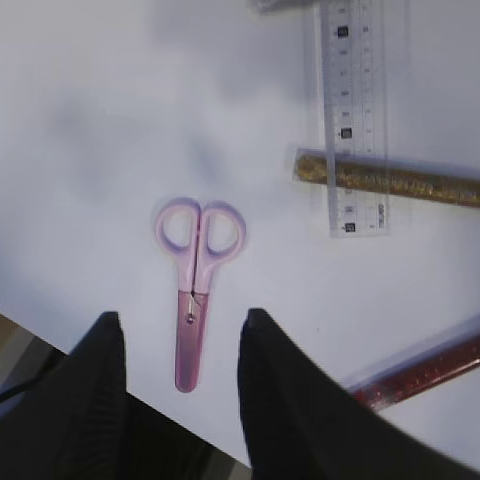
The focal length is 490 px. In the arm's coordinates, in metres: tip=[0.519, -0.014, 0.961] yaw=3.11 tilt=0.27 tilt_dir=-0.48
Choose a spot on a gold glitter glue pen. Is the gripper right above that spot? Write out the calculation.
Gold glitter glue pen: at (396, 180)
Spot straight below the gripper: (244, 175)
Gap right in the picture ≈ 0.078 m
Gap up in the picture ≈ 0.003 m
Picture right, in the arm's axes = (cos(yaw), sin(yaw)) = (cos(3.11), sin(3.11)) = (-1.000, 0.032)
Picture up, in the arm's axes = (-sin(yaw), cos(yaw)) = (-0.032, -1.000)
Move = gap right × picture right + gap up × picture up = 0.078 × (-1.000, 0.032) + 0.003 × (-0.032, -1.000) = (-0.078, -0.001) m
Goal = tip + move = (0.519, -0.014) + (-0.078, -0.001) = (0.441, -0.015) m
Distance to move = √((-0.078)² + (-0.001)²) = 0.078 m
Lined up (within 0.02 m)? 0.078 ≥ 0.02, so no
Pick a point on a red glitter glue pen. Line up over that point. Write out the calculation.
Red glitter glue pen: at (431, 364)
Spot straight below the gripper: (244, 175)
Gap right in the picture ≈ 0.108 m
Gap up in the picture ≈ -0.096 m
Picture right, in the arm's axes = (cos(yaw), sin(yaw)) = (cos(3.11), sin(3.11)) = (-1.000, 0.032)
Picture up, in the arm's axes = (-sin(yaw), cos(yaw)) = (-0.032, -1.000)
Move = gap right × picture right + gap up × picture up = 0.108 × (-1.000, 0.032) + (-0.096) × (-0.032, -1.000) = (-0.105, 0.099) m
Goal = tip + move = (0.519, -0.014) + (-0.105, 0.099) = (0.414, 0.085) m
Distance to move = √((-0.105)² + 0.099²) = 0.144 m
Lined up already (within 0.02 m)? 0.144 ≥ 0.02, so no
